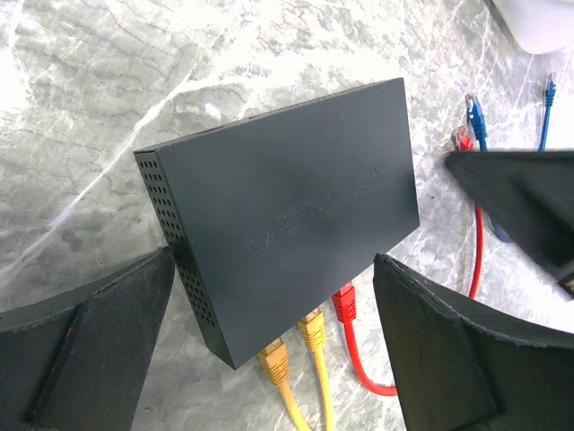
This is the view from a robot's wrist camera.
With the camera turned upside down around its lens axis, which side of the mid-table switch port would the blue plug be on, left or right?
left
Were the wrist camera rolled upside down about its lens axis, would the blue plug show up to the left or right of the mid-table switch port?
left
